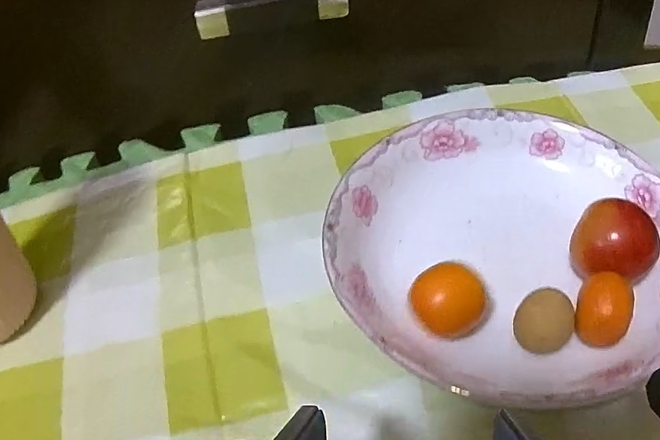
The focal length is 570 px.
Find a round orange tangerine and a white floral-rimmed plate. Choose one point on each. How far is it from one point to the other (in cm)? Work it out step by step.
Round orange tangerine: at (445, 294), depth ≈ 23.7 cm
White floral-rimmed plate: at (491, 191), depth ≈ 30.9 cm
Gap across the image ≈ 6.4 cm
Depth gap = 30.9 − 23.7 = 7.2 cm
Straight-line distance = √(gap across the image² + depth gap²) = √(6.4² + 7.2²) = 9.6 cm
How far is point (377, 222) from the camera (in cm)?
28.5
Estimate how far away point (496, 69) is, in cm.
38.1
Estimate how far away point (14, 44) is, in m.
0.26
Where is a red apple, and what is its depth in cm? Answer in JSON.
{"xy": [617, 236], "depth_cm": 24.3}
